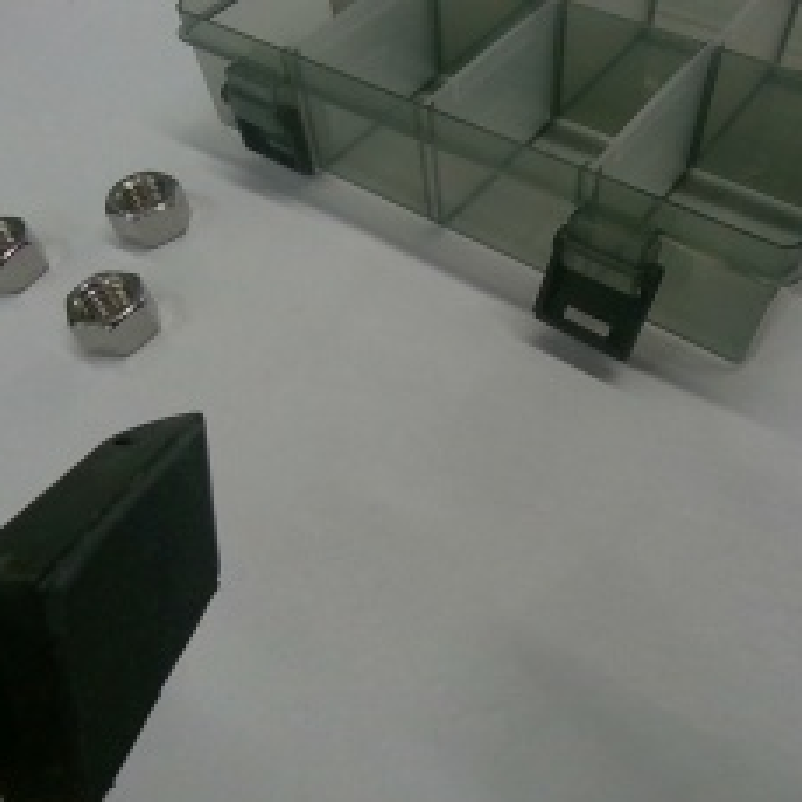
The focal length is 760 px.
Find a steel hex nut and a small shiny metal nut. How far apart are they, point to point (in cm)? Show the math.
Steel hex nut: pixel (1, 257), depth: about 21.5 cm
Small shiny metal nut: pixel (145, 201), depth: about 23.2 cm
Gap in the image plane: about 4.0 cm
Depth gap = 23.2 - 21.5 = 1.7 cm
Total distance = sqrt(gap in the image plane^2 + depth gap^2) = sqrt(4.0^2 + 1.7^2) = 4.3 cm
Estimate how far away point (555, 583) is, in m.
0.166
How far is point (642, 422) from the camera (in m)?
0.188
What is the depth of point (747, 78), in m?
0.219
